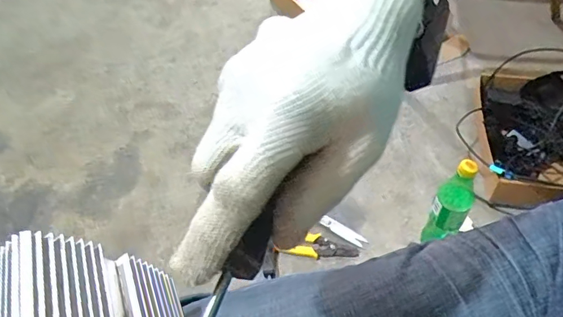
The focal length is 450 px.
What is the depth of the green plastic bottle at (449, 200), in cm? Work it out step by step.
Edges: (468, 158), (432, 240)
True size ≈ 16.6 cm
Size in pixels = √((468 − 432)² + (240 − 158)²) = 90 px
Depth = focal length × true size / size in pixels = 450 × 16.6 / 90 = 83.0 cm
